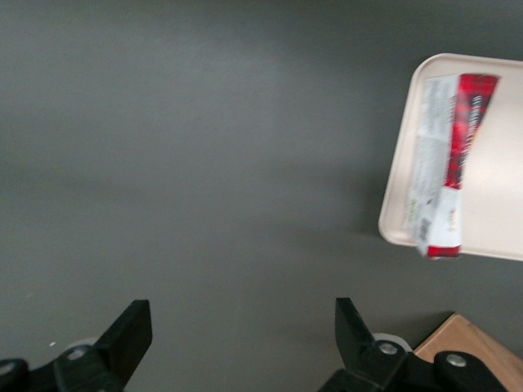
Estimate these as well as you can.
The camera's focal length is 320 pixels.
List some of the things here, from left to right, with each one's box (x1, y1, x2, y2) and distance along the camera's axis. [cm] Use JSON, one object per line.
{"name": "beige plastic tray", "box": [379, 54, 523, 261], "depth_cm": 44.5}
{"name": "brown wooden block", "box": [414, 314, 523, 391], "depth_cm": 48.5}

